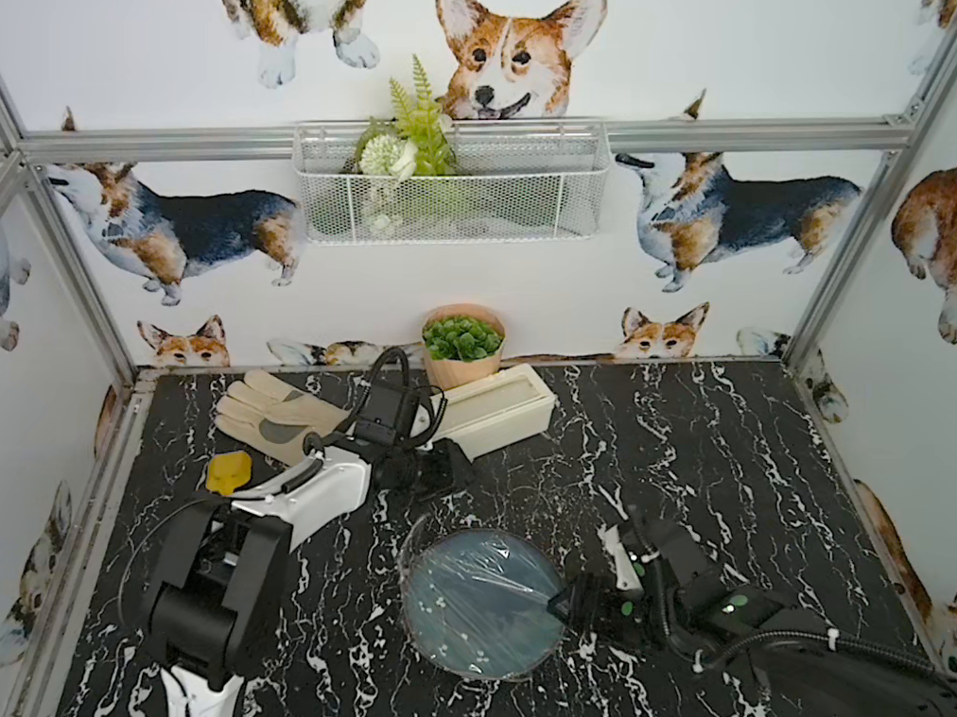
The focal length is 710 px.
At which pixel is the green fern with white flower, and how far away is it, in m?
(409, 139), 0.836 m
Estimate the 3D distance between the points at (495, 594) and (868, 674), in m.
0.486
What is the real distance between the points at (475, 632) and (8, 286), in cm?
76.3
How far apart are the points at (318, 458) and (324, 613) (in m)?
0.329
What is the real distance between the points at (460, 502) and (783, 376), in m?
0.640
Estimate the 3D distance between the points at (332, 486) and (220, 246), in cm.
58.2
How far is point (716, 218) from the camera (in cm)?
107.8
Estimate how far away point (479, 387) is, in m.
1.108
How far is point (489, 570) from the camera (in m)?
0.971
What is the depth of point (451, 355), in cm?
107.6
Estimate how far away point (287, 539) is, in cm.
55.4
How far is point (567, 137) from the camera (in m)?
0.927
